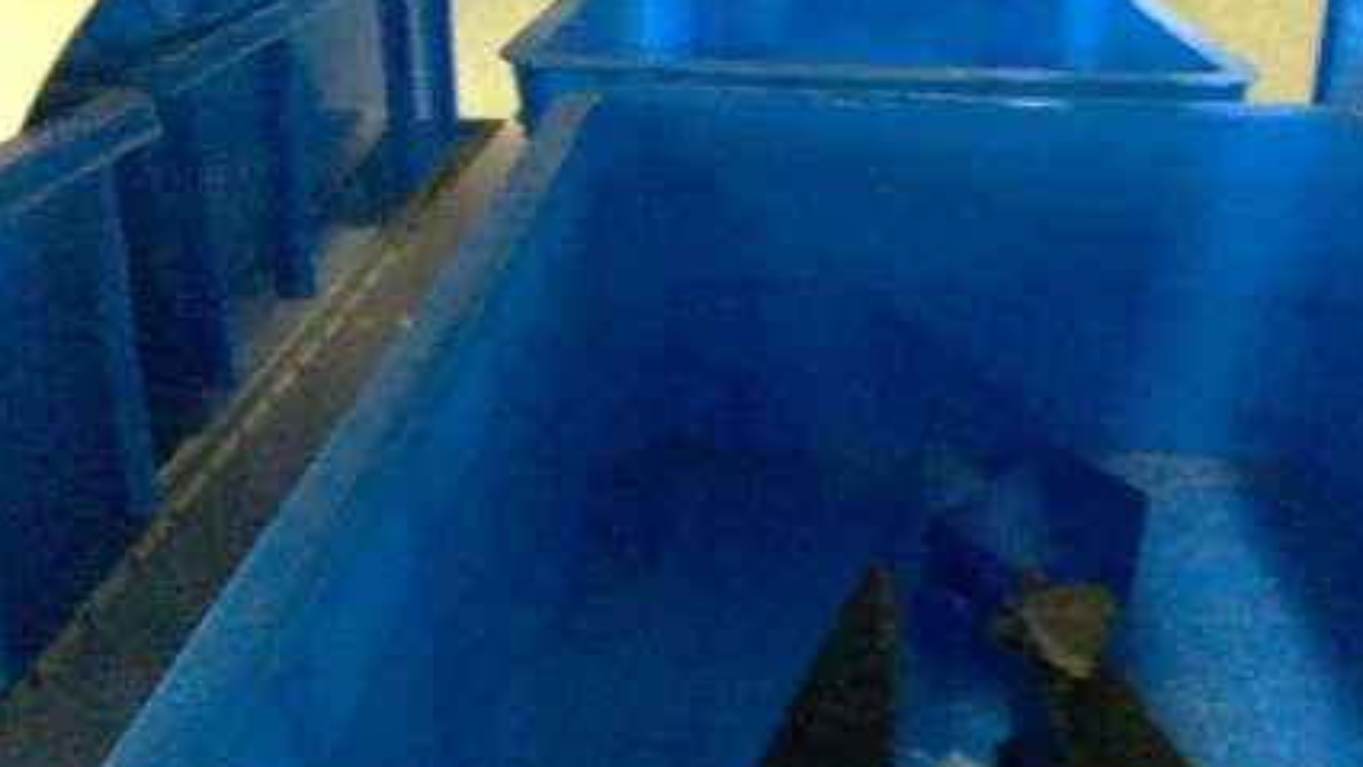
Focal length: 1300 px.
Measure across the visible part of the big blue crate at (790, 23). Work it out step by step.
Physical size ≈ 33.7 cm
Edge pixels: (520, 34), (1167, 10)
Size in the image = √((1167 − 520)² + (34 − 10)²) = 647 px
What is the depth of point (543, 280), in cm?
38.5
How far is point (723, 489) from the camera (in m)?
0.530
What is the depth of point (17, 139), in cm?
40.1
